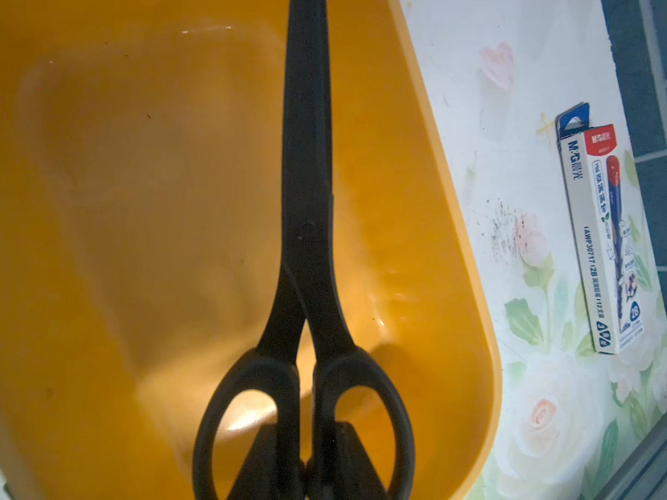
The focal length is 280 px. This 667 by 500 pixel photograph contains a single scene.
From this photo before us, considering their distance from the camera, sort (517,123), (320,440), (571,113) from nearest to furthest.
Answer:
(320,440) < (517,123) < (571,113)

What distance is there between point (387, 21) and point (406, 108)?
0.029 meters

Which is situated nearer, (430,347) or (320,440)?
(320,440)

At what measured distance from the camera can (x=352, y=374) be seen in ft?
0.281

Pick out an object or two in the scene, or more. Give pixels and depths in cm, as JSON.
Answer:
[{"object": "yellow storage box", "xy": [87, 207], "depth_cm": 11.3}]

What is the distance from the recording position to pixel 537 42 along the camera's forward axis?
25.1 centimetres

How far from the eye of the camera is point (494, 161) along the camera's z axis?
0.741 feet

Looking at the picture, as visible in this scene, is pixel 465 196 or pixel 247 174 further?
pixel 465 196

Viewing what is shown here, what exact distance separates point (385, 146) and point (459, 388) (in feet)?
0.363

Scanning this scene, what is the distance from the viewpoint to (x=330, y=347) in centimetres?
8.6

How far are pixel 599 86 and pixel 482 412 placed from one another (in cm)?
31.0

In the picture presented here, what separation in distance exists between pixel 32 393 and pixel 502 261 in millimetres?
270

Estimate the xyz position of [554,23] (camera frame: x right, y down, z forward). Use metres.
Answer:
(0.178, -0.173, 0.261)

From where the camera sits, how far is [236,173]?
0.461 ft

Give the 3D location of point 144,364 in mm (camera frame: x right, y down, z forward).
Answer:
(-89, 50, 120)

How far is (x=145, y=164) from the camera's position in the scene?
4.84 inches

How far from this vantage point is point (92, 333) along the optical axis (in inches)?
4.17

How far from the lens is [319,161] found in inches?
3.25
